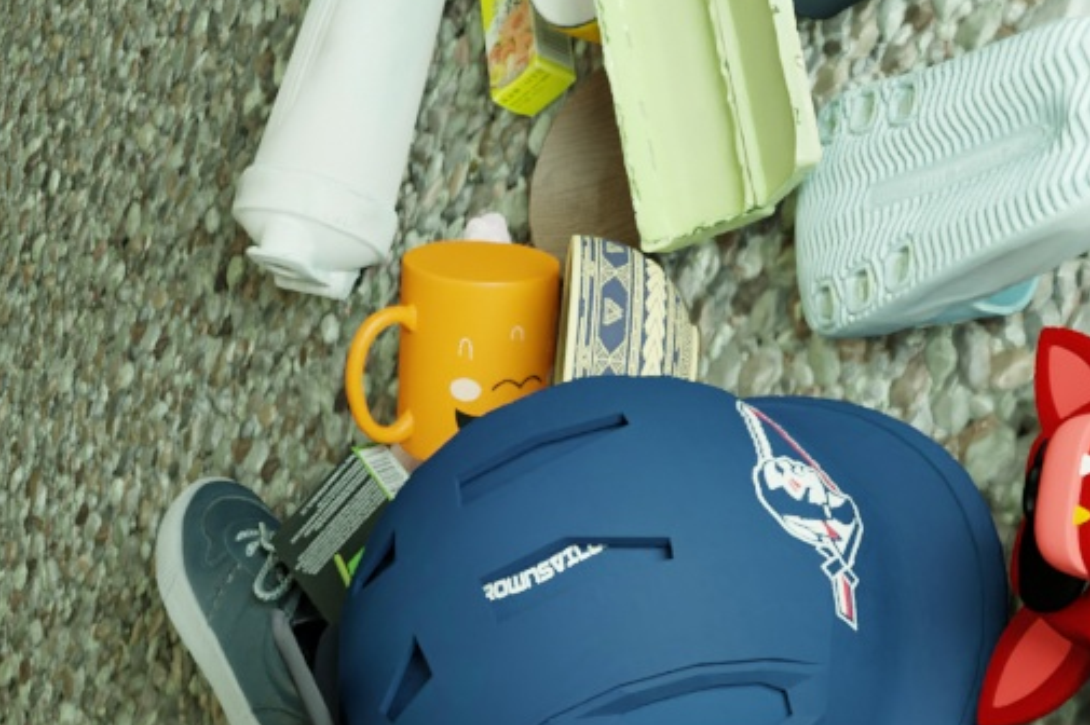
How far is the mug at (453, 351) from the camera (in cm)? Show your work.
Endpoints: (428, 243), (428, 459)
Physical size ≈ 10.7 cm
Size in the image = 459 - 243 = 216 px
Focal length ≈ 1980 px
Distance from the camera = focal length · physical size / size in the image = 1980 · 10.7 / 216 = 98.1 cm
